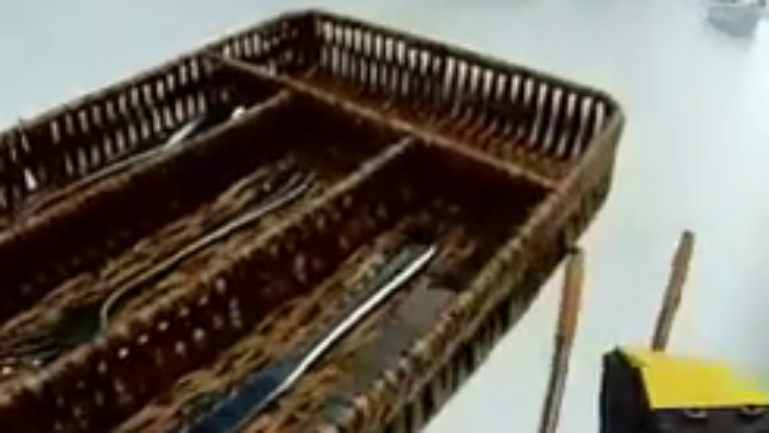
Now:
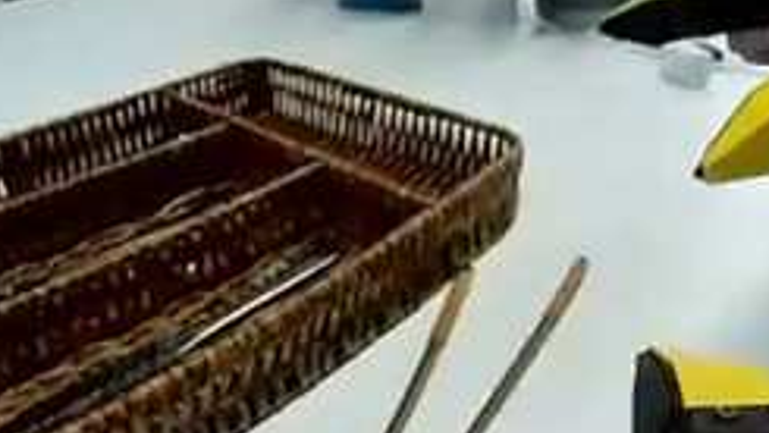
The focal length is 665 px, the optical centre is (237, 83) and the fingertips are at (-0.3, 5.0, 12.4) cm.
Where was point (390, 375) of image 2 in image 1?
[525, 381]
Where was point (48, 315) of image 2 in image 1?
[130, 354]
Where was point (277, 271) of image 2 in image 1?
[375, 267]
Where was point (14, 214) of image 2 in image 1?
[59, 223]
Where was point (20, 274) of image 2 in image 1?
[72, 290]
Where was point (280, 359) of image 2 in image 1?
[424, 386]
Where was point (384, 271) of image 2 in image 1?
[517, 268]
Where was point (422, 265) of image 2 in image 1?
[545, 255]
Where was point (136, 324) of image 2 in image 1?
[227, 348]
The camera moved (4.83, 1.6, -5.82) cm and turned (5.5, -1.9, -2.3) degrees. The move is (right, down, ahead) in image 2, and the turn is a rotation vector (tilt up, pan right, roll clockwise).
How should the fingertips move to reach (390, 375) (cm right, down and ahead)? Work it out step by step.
Match in image 1: (525, 381)
Lens distortion: too large to triangulate
Depth ≈ 27.2 cm
Right of the camera ≈ 6.9 cm
Down from the camera ≈ 13.1 cm
Offset = (right, down, depth) − fingertips = (6.9, 13.1, 27.2) − (-0.3, 5.0, 12.4) = (7.2, 8.1, 14.8) cm
Is that point where the fingertips would close? no
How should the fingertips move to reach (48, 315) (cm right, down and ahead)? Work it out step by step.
Match in image 1: (130, 354)
Lens distortion: large, but it has little effect on this depth
With the camera's turn undone = (130, 354) rotated by (-5.5, 1.9, 2.3) degrees = (136, 426)
Shift in y = 426 − 315 = 111 px
Pixels from centre = 426 − 83 = 343 px
Depth = (focal length × move down − pixels from centre × move ahead) ÷ shift = (665 × 1.6 − 343 × (-5.82)) ÷ 111 = (1064 − (-1996.26)) ÷ 111 = 3060.26 ÷ 111 = 27.6 cm
Right of the camera ≈ -8.4 cm
Down from the camera ≈ 10.4 cm
Offset = (right, down, depth) − fingertips = (-8.4, 10.4, 27.6) − (-0.3, 5.0, 12.4) = (-8.1, 5.4, 15.2) cm
Is that point where the fingertips would close? no
